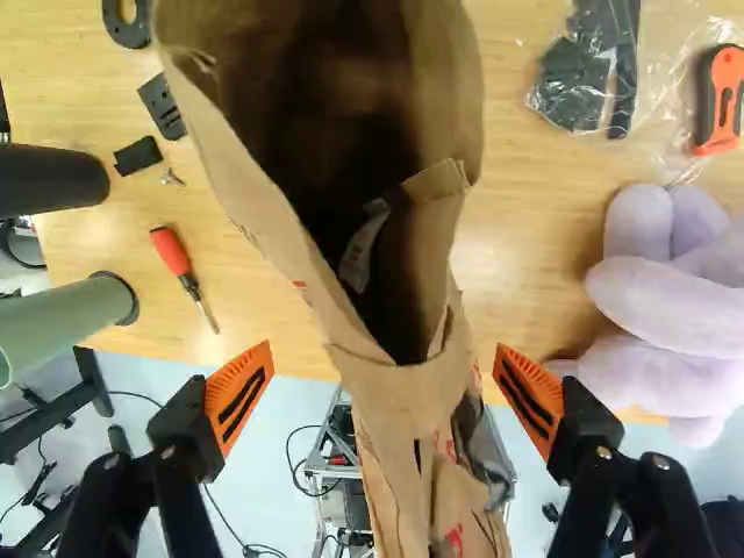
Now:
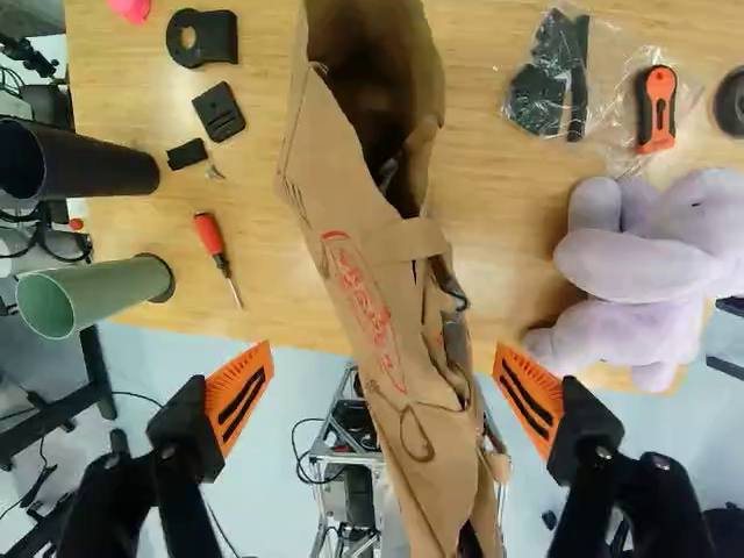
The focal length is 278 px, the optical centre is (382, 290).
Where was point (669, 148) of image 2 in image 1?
[731, 149]
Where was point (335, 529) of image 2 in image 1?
[333, 537]
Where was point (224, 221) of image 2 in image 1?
[189, 236]
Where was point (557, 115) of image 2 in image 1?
[597, 105]
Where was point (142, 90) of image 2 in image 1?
[79, 78]
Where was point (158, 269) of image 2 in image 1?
[120, 290]
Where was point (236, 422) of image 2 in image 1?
on the gripper
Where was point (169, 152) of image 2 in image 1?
[116, 154]
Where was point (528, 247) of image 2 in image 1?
[553, 266]
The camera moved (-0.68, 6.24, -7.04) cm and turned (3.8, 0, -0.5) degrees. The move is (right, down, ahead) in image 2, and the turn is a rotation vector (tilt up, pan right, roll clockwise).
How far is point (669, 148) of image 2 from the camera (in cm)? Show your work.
Match in image 1: (731, 149)
Lens distortion: too large to triangulate
Depth ≈ 37.3 cm
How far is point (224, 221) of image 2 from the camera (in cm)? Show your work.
Match in image 1: (189, 236)
Lens distortion: small
With the camera's turn undone = (189, 236) rotated by (-3.8, 0, 0.5) degrees = (191, 253)
Parallax in x = 191 - 224 = -33 px
Pixels from centre = 191 - 382 = -191 px
Depth = (focal length * move right - pixels from centre * move ahead) / parallax = (278 * (-0.68) - (-191) * (-7.04)) / (-33) = (-189.04 - 1344.64) / (-33) = -1533.68 / (-33) = 46.5 cm
